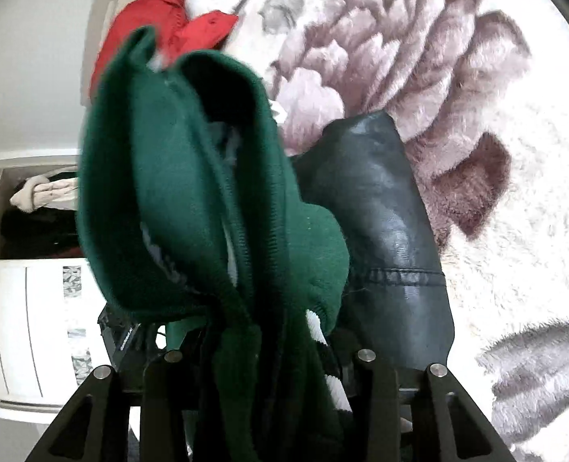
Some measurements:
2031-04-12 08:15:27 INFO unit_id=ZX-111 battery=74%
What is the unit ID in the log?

The unit ID in the log is ZX-111.

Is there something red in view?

Yes, there is a red piece of fabric near the top.

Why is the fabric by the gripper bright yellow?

The fabric by the gripper isn't yellow; it is dark green.

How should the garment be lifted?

Grip a thick fold of the fabric firmly and lift slowly so it doesn't slip or snag.

How far off is the round silver screw at (x=367, y=354) from whoever took this picture? No need to be exact.

7 cm

ok so the black leather sleeve at (x=383, y=233) and point (x=346, y=350), which one is further away from the camera in this shot

The black leather sleeve at (x=383, y=233)

